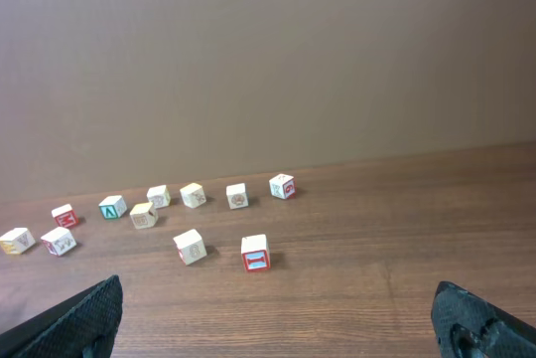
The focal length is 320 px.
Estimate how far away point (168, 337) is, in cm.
31.6
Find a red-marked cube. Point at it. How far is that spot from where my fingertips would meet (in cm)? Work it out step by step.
Where the fingertips would meet: at (276, 296), depth ≈ 9.5 cm
Red-marked cube: at (255, 250), depth ≈ 37.4 cm
Ahead = object depth - fingertip depth = 37.4 - 9.5 = 27.9 cm
Right of the fingertips ≈ -2.5 cm
Down from the fingertips ≈ 4.8 cm
Total distance = √(ahead² + right² + down²) = √(27.9² + (-2.5)² + 4.8²) = 28.4 cm
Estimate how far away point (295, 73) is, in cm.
56.1
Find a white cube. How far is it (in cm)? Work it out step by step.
Position in the image: (189, 242)
Opposite edges: (184, 232), (196, 259)
Apparent span = √((196 - 184)² + (259 - 232)²) = 30 px
Actual span ≈ 3.9 cm
Depth = focal length × actual span / apparent span = 320 × 3.9 / 30 = 41.6 cm
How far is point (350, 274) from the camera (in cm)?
35.3
